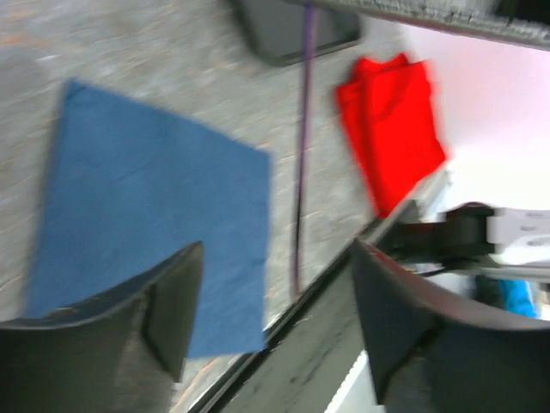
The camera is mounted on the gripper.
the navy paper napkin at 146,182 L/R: left
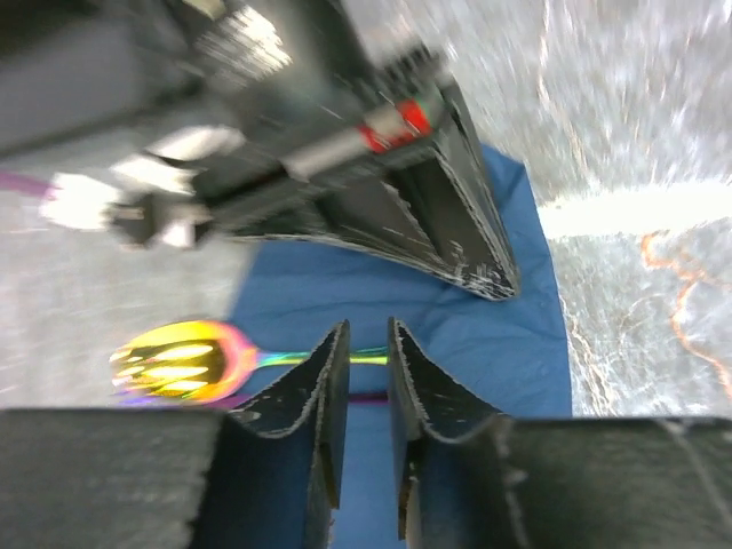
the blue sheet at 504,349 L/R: right
